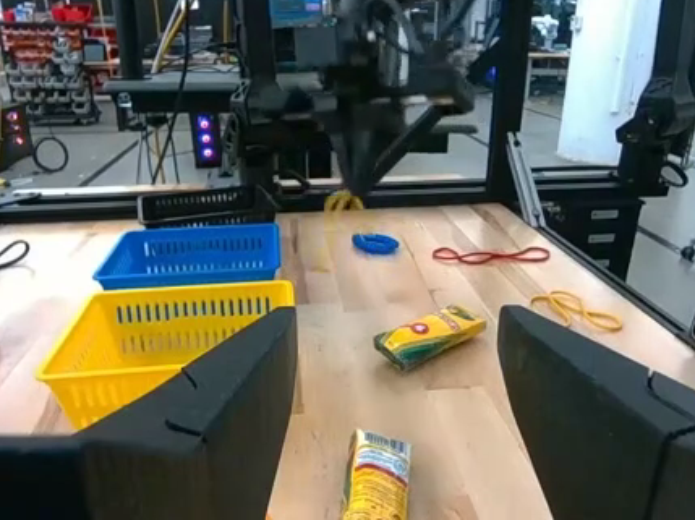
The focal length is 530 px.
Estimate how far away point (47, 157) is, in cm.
475.3
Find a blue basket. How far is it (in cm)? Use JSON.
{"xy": [164, 258], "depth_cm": 53.2}
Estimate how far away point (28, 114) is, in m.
4.758
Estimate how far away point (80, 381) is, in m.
0.298
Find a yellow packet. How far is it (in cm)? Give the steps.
Pixel: (379, 454)
Edges: (347, 474), (407, 478)
Apparent size = √((407 − 347)² + (478 − 474)²) = 60 px
Actual size ≈ 3.2 cm
Distance = focal length × actual size ÷ apparent size = 530 × 3.2 ÷ 60 = 28.3 cm
